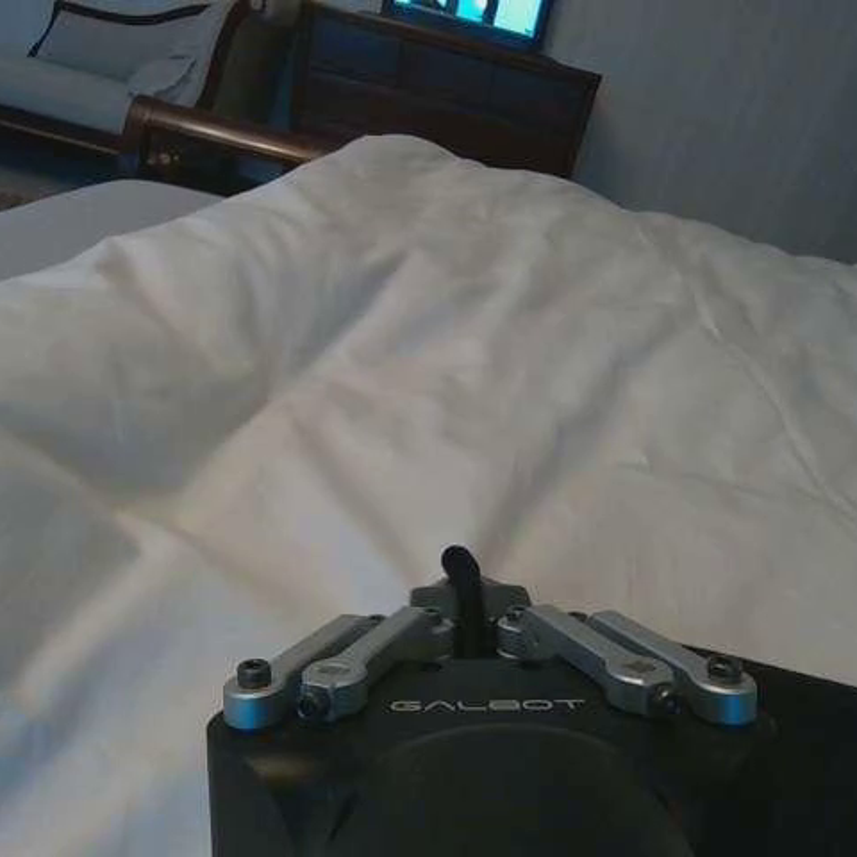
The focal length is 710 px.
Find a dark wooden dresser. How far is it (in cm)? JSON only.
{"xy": [372, 75], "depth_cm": 267.2}
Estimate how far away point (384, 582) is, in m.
0.254
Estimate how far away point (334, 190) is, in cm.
74.5
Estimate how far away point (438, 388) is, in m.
0.422
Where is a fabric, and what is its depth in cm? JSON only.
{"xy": [165, 450], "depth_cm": 28.7}
